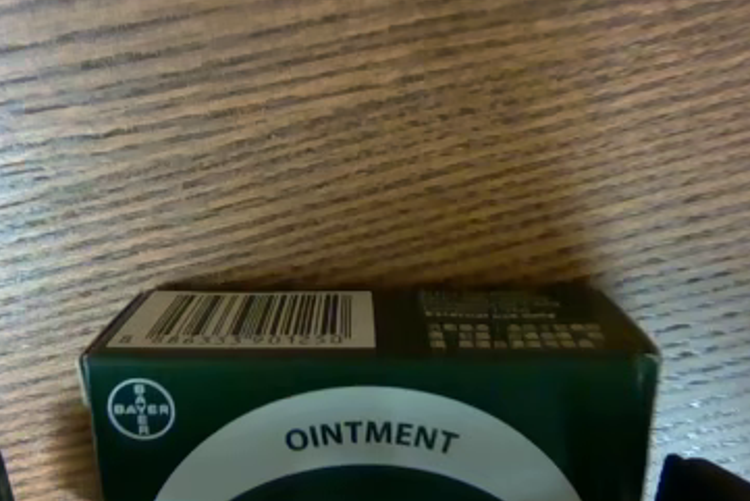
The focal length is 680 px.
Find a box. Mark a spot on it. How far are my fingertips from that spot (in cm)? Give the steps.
Where the fingertips would meet: at (349, 486), depth ≈ 9.5 cm
Box: at (372, 445), depth ≈ 7.5 cm
Forward = object depth - fingertip depth = 7.5 - 9.5 = -2.0 cm
Right of the fingertips ≈ 0.3 cm
Down from the fingertips ≈ -1.2 cm
Distance = √(forward² + right² + down²) = √((-2.0)² + 0.3² + (-1.2)²) = 2.4 cm
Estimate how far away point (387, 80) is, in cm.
9.2
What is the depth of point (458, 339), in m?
0.080
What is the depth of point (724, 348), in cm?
10.1
